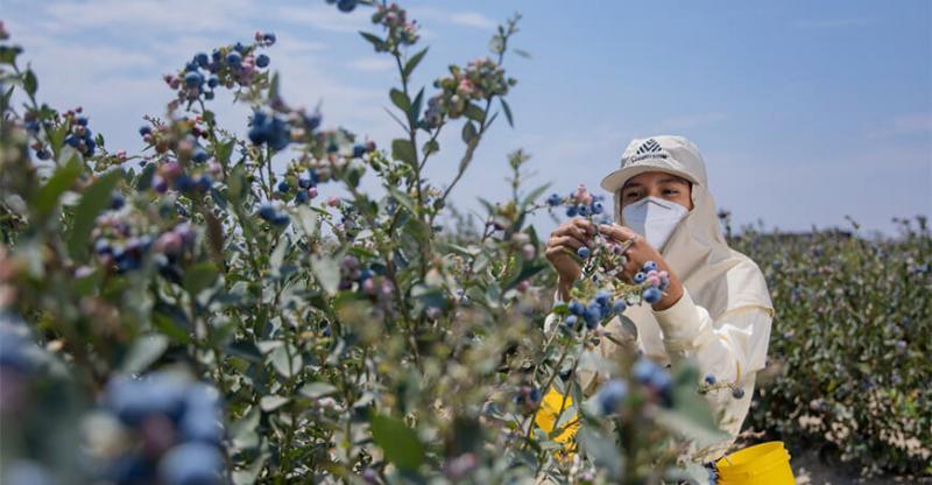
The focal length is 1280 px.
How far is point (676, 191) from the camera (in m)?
2.918
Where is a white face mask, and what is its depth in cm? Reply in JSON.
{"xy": [654, 218], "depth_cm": 283.5}
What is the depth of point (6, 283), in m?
1.377
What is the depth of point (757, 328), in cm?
278.2
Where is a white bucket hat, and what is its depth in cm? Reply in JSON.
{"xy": [658, 161], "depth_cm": 285.8}
